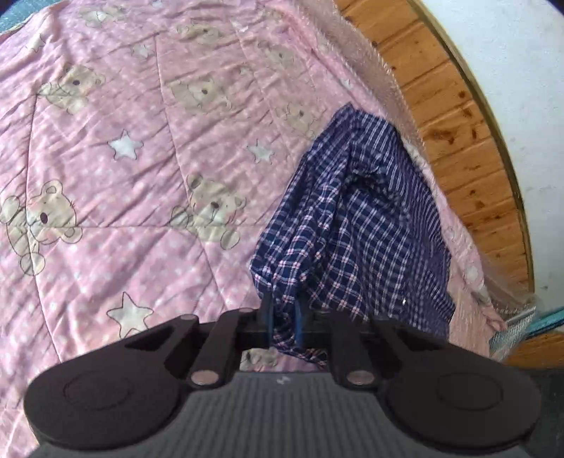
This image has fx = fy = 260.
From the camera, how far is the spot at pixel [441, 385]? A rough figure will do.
That's 5 cm.
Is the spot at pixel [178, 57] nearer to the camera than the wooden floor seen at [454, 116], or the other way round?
That would be the spot at pixel [178, 57].
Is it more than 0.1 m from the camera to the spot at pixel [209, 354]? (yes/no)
no
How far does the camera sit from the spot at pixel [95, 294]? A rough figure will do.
That's 12 cm.
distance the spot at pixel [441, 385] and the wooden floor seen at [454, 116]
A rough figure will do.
About 53 cm apart.
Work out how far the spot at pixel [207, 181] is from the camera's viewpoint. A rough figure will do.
20 cm, roughly.
